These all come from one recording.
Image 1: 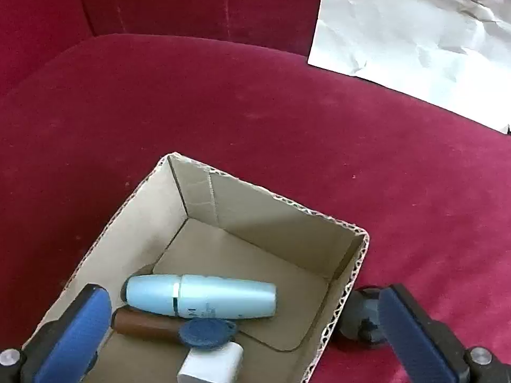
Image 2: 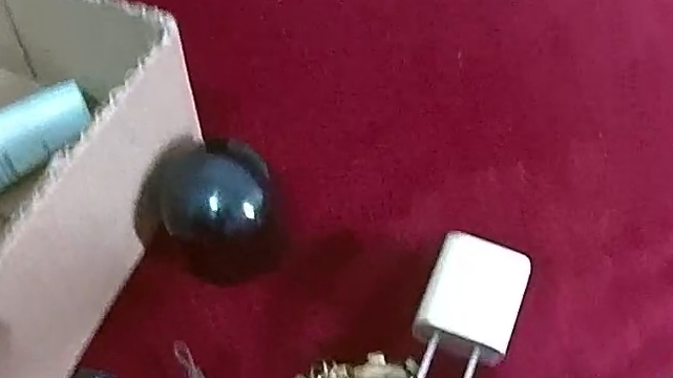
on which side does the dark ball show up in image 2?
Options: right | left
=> left
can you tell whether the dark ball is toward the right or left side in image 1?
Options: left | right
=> right
